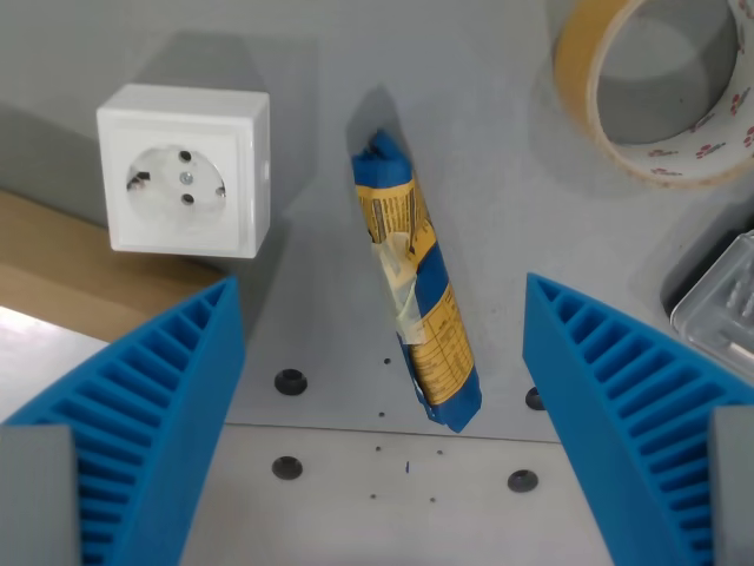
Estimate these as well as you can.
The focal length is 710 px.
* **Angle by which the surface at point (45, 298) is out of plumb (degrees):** 83 deg
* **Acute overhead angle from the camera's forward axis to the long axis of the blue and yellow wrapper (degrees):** 16 deg
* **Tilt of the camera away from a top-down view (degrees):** 26 deg
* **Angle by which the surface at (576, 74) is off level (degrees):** 90 deg
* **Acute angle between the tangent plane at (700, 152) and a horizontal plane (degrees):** 88 deg
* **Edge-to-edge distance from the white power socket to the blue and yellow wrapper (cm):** 3.6cm
